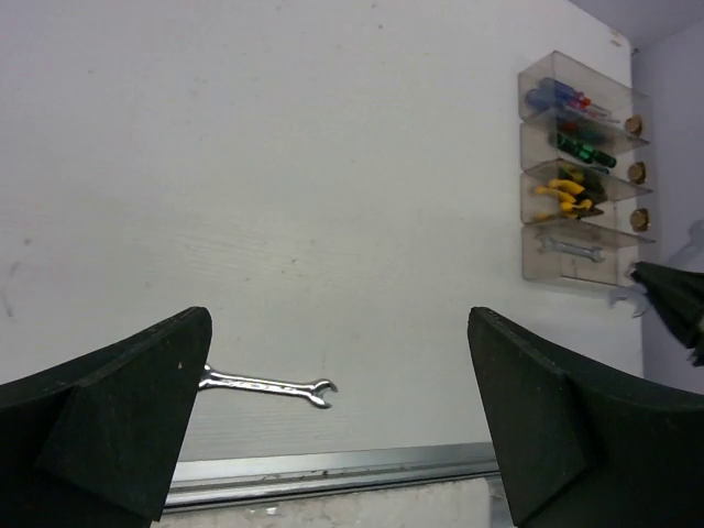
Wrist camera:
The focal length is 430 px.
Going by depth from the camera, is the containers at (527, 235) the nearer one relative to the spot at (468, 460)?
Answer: No.
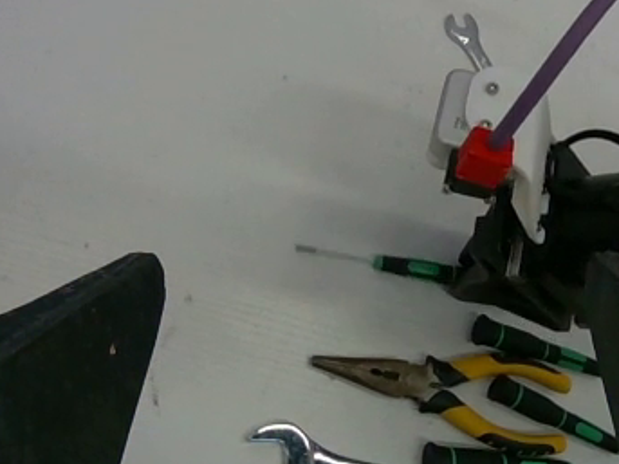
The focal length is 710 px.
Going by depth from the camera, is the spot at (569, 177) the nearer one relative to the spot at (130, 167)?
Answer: Yes.
